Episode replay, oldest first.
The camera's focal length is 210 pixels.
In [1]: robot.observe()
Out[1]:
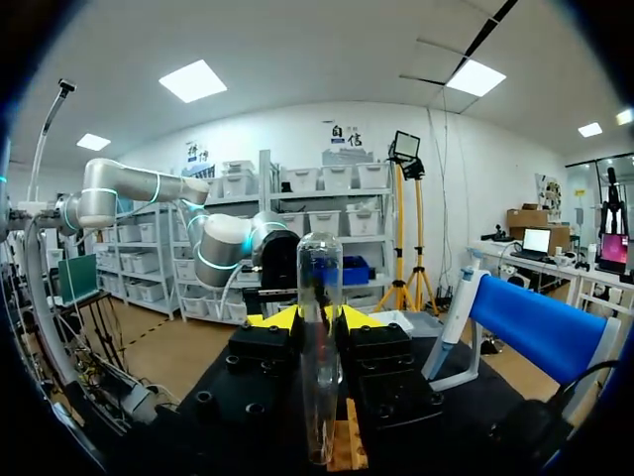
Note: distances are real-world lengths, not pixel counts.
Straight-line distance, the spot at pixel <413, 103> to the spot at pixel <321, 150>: 1.44 m.
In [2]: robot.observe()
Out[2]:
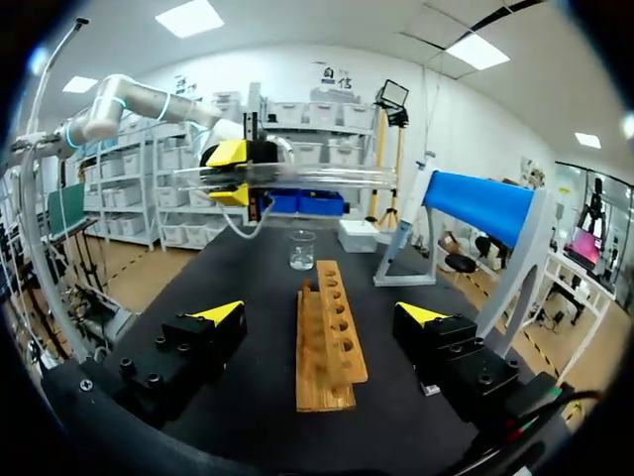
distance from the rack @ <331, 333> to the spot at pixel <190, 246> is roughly 2.33 m
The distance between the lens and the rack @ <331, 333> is 0.21 m.
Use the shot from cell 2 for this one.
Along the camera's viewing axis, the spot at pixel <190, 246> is 2.01 m out.
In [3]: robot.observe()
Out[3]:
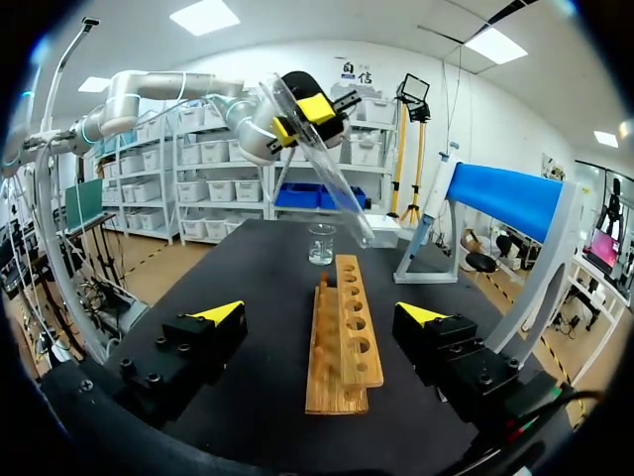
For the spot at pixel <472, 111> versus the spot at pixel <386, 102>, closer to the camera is the spot at pixel <386, 102>.
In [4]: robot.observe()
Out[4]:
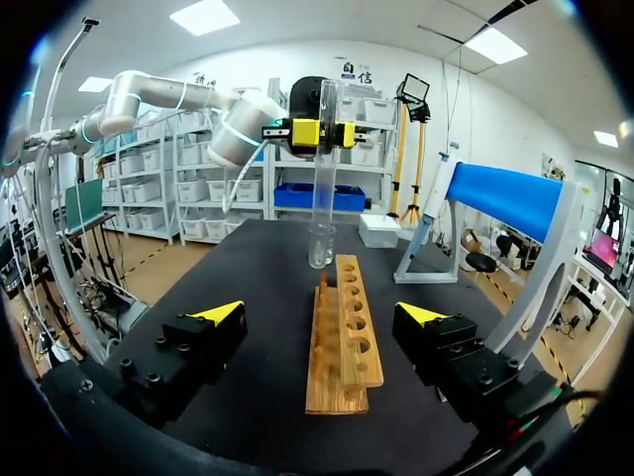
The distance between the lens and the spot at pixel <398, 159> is 1.69 m.
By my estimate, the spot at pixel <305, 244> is 0.60 m from the camera.
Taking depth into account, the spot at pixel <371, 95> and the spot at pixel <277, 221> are 2.09 m apart.
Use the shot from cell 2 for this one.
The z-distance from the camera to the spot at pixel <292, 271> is 0.50 m.
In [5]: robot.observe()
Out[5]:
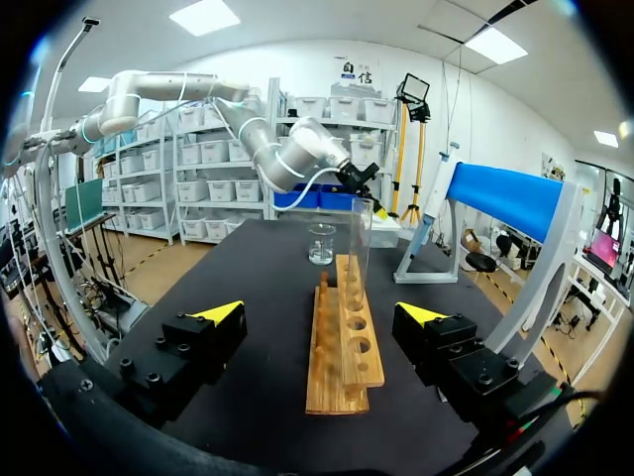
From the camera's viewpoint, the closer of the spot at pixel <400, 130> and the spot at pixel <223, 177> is the spot at pixel <400, 130>.
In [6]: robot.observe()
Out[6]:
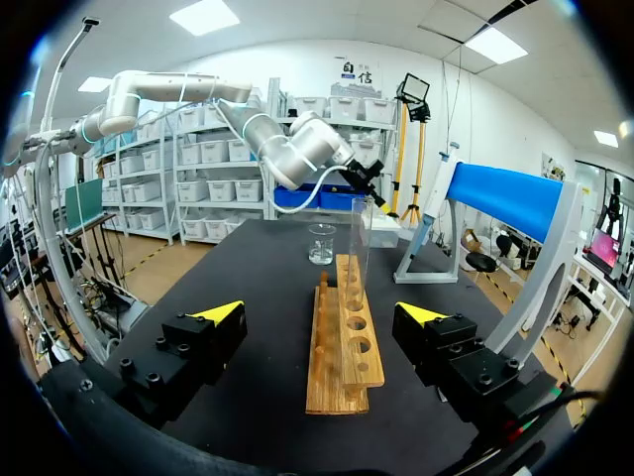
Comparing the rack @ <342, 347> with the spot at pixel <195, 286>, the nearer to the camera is the rack @ <342, 347>.
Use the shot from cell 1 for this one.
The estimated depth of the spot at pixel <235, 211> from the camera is 2.32 m.
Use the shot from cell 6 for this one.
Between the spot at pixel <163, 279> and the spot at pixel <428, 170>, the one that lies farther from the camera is the spot at pixel <428, 170>.
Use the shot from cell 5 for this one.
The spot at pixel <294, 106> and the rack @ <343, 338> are 2.31 m apart.
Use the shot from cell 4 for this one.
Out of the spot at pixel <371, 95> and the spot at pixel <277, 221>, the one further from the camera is the spot at pixel <371, 95>.
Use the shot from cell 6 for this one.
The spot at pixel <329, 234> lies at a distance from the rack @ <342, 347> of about 0.31 m.
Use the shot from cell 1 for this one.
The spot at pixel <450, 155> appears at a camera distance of 2.26 m.
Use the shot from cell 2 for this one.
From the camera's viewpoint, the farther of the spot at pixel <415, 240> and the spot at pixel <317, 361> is the spot at pixel <415, 240>.
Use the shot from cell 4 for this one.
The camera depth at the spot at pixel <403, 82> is 1.30 m.
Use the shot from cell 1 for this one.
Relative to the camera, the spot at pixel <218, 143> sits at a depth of 2.37 m.
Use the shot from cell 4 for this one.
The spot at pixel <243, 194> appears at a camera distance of 2.03 m.
